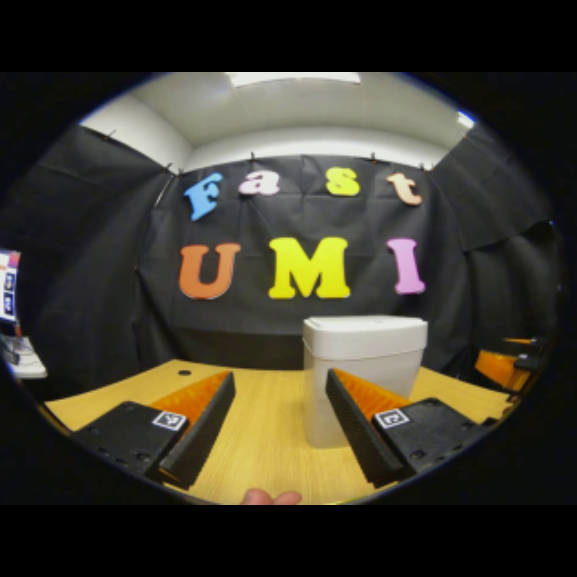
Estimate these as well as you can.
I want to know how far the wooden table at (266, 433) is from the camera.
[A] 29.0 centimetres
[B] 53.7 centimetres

A

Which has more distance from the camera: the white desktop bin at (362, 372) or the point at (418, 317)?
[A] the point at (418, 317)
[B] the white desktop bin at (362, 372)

A

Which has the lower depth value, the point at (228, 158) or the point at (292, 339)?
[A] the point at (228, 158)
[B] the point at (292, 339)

B

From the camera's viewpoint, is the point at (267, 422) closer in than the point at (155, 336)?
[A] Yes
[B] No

A

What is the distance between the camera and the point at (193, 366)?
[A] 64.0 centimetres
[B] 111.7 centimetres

A

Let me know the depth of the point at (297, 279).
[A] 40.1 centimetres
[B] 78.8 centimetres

B

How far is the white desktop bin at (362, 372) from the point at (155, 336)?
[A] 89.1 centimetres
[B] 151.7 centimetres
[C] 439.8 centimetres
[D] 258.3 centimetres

A

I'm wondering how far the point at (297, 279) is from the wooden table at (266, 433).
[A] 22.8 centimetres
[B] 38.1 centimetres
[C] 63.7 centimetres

C

